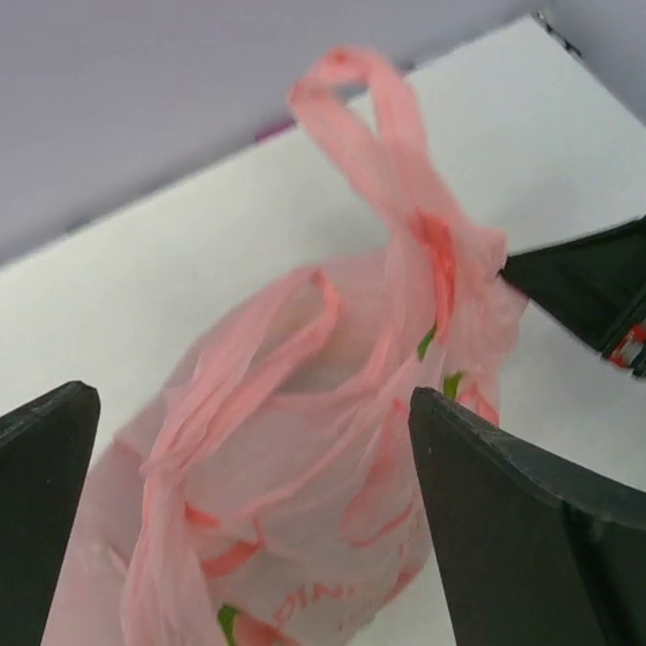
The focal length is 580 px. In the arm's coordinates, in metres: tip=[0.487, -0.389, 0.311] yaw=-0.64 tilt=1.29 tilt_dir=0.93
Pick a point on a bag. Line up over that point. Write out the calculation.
Bag: at (296, 446)
Where the gripper would land: (255, 469)
Offset right in the image ~ 0.017 m
Offset up in the image ~ 0.012 m
Image right, in the arm's axes = (cos(yaw), sin(yaw)) = (cos(-0.64), sin(-0.64)) = (0.802, -0.597)
Image up, in the arm's axes = (-sin(yaw), cos(yaw)) = (0.597, 0.802)
Move = offset right * image right + offset up * image up = 0.017 * (0.802, -0.597) + 0.012 * (0.597, 0.802) = (0.021, -0.001) m
Goal = tip + move = (0.487, -0.389) + (0.021, -0.001) = (0.508, -0.390) m
Length of the move = sqrt(0.021**2 + (-0.001)**2) = 0.021 m
Lined up before the move (within 0.02 m)? 0.021 >= 0.02, so no
